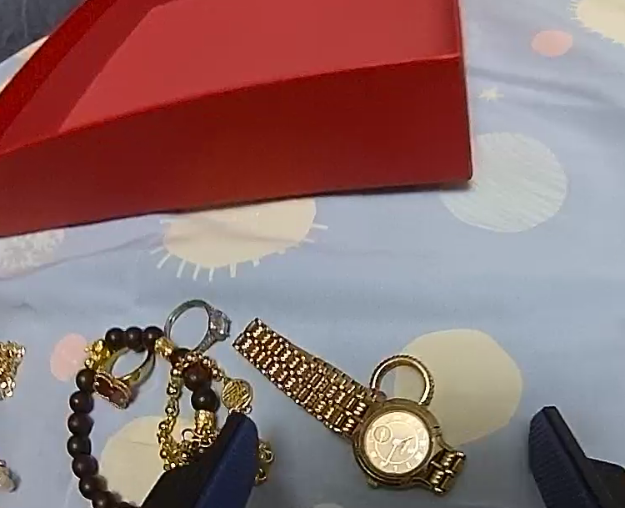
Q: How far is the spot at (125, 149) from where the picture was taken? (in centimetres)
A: 17.4 cm
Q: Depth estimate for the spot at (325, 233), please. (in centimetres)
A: 17.2 cm
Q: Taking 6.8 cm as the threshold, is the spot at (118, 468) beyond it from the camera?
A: yes
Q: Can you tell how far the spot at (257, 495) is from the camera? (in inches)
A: 4.9 in
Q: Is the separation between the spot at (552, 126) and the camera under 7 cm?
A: no
